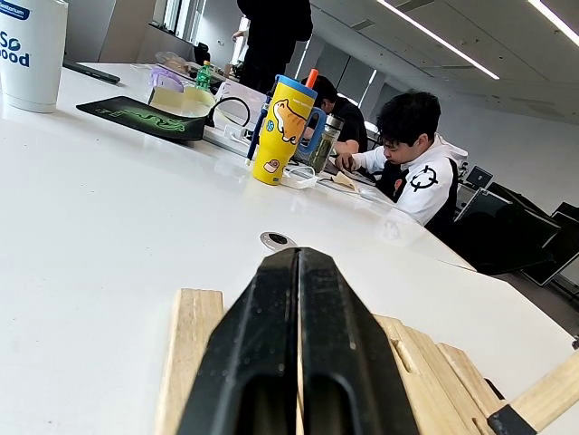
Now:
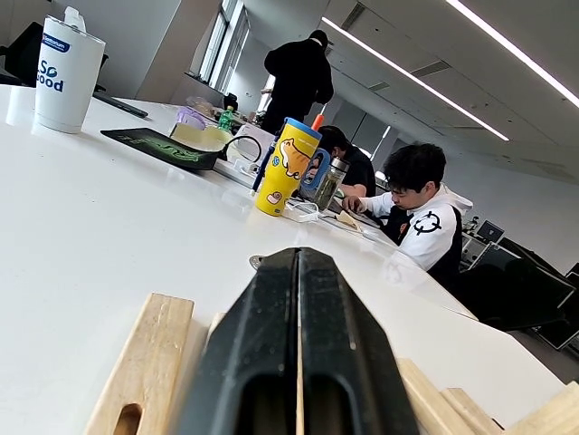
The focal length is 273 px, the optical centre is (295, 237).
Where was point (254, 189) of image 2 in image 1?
[249, 158]
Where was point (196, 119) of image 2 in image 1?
[173, 79]
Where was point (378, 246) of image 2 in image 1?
[375, 204]
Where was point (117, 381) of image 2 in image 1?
[173, 384]
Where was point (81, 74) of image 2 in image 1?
[47, 44]
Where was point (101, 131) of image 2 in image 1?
[77, 106]
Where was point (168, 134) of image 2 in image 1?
[146, 101]
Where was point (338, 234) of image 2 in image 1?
[336, 196]
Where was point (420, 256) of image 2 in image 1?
[417, 213]
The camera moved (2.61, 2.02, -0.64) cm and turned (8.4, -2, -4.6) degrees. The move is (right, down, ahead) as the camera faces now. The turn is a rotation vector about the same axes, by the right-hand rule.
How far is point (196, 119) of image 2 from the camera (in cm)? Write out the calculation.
Same point in image 1: (173, 79)
Lens distortion: small
Without the rotation = (173, 79) rotated by (-8.4, 2, 4.6) degrees = (203, 122)
Parallax in x = 203 - 196 = 7 px, too small to triangulate
Estimated depth ≈ 112.1 cm
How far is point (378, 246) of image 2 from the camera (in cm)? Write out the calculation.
Same point in image 1: (375, 204)
Lens distortion: small
Without the rotation = (375, 204) rotated by (-8.4, 2, 4.6) degrees = (386, 251)
Parallax in x = 386 - 378 = 8 px, too small to triangulate
Estimated depth ≈ 88.4 cm
